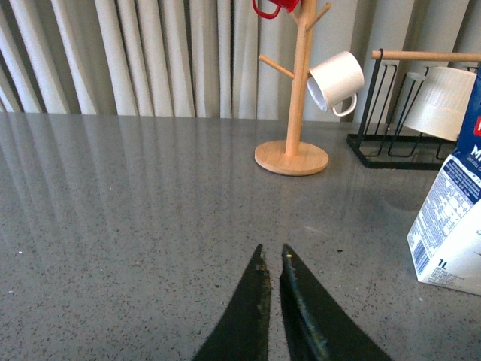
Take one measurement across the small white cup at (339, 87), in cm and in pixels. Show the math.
Real size ~ 9.3 cm
Edges: (324, 60), (352, 111)
Size in pixels = sqrt((352 - 324)**2 + (111 - 60)**2) = 58 px
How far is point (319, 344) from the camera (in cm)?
6.0
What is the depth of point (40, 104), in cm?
71.7
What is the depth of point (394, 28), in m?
0.609
